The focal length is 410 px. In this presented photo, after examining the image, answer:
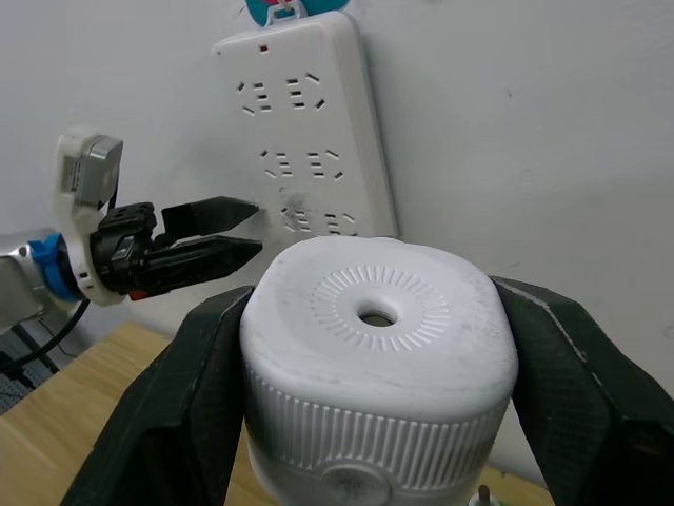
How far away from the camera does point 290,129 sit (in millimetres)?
234

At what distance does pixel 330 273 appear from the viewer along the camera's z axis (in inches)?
3.97

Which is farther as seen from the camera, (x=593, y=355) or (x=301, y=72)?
(x=301, y=72)

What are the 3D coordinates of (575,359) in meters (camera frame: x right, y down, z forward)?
(0.038, 0.017, 0.064)

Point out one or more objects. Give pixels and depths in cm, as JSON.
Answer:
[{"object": "heater", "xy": [379, 357], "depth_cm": 7.3}]

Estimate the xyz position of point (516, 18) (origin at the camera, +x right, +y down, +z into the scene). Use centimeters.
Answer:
(7.7, -9.9, 17.2)

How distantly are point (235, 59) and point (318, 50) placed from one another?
5.3cm

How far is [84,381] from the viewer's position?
1.830 ft

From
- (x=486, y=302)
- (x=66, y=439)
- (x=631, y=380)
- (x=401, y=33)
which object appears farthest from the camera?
(x=66, y=439)

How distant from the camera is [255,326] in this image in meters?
0.08

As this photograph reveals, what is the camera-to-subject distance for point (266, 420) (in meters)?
0.07

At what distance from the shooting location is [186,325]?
0.07 metres

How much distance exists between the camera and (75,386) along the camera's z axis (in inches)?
21.82

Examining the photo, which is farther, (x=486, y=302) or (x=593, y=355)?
(x=486, y=302)

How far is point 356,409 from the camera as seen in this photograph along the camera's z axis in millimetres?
66

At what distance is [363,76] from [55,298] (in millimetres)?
241

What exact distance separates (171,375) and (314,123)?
0.18 meters
